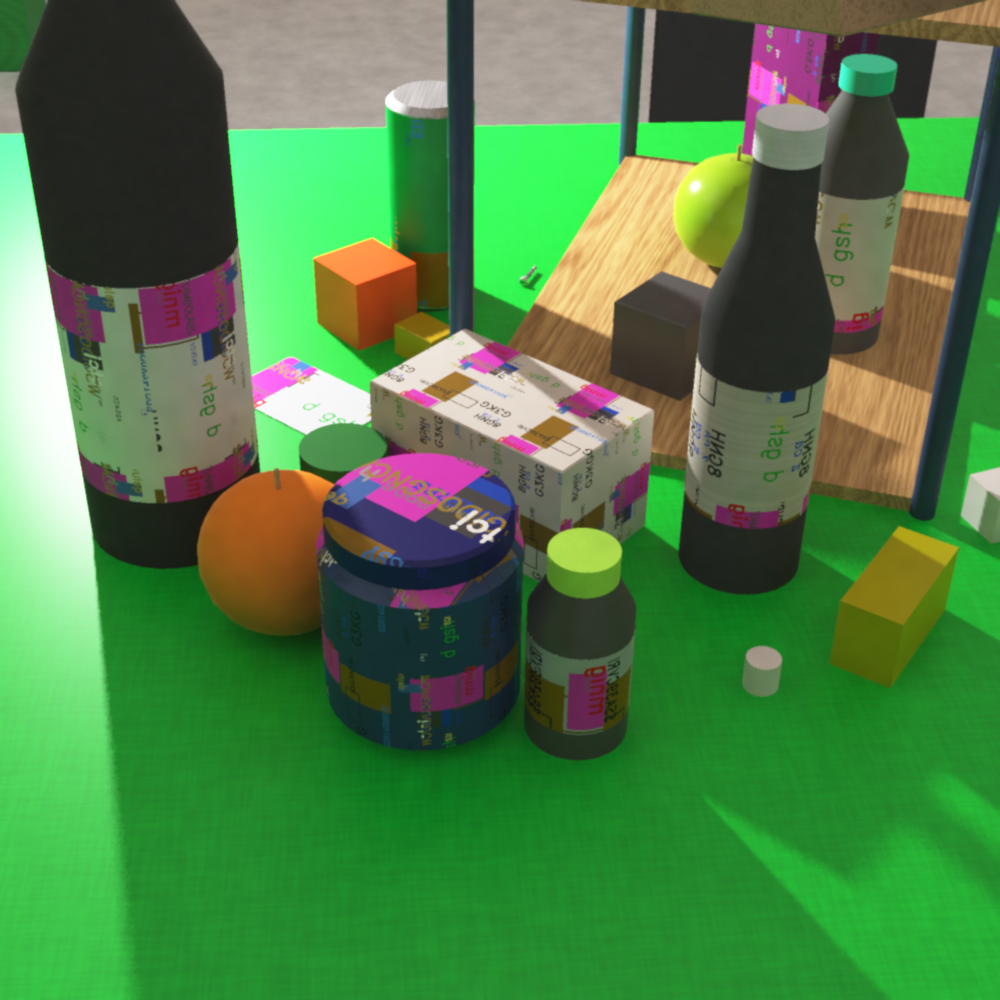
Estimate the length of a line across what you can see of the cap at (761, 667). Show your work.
True size ≈ 2.1 cm
Edge pixels: (758, 695), (765, 647)
Size in the image = √((765 - 758)² + (695 - 647)²) = 49 px
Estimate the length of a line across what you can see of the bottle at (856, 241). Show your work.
True size ≈ 17.3 cm
Edge pixels: (846, 353), (875, 55)
Size in the image = √((875 - 846)² + (353 - 55)²) = 299 px
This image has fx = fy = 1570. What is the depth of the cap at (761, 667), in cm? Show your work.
Distance from the camera = focal length × true size / size in the image = 1570 × 2.1 / 49 = 67.3 cm
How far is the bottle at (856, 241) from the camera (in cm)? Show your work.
Distance from the camera = focal length × true size / size in the image = 1570 × 17.3 / 299 = 90.8 cm
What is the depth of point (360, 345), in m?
0.953
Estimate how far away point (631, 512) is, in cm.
79.3
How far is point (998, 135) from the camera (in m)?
0.695
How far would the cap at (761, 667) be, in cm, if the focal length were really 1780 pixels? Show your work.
Distance from the camera = focal length × true size / size in the image = 1780 × 2.1 / 49 = 76.3 cm
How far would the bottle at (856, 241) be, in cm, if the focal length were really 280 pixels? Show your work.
Distance from the camera = focal length × true size / size in the image = 280 × 17.3 / 299 = 16.2 cm
